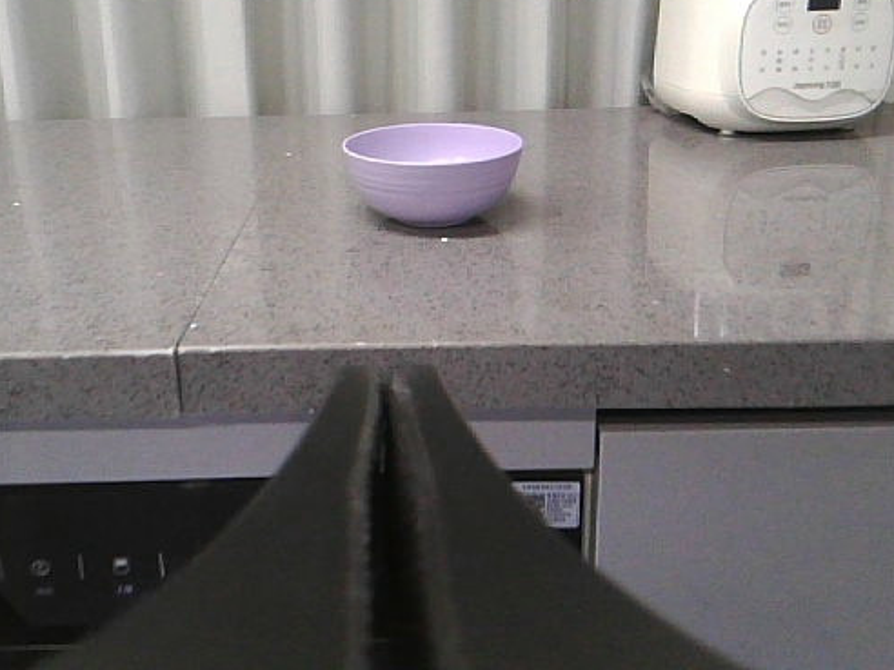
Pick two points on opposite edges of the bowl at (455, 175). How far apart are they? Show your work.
Physical span: about 11.4 cm
Edges: (351, 175), (513, 175)
Apparent span = 513 - 351 = 162 px
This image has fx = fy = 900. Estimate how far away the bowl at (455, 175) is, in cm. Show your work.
Depth = focal length * physical span / apparent span = 900 * 11.4 / 162 = 63.3 cm
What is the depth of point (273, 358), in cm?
47.9
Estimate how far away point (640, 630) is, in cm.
6.4
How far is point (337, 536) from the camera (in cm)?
7.7
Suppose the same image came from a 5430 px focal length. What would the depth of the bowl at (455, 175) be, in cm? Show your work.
Depth = focal length * physical span / apparent span = 5430 * 11.4 / 162 = 382.1 cm
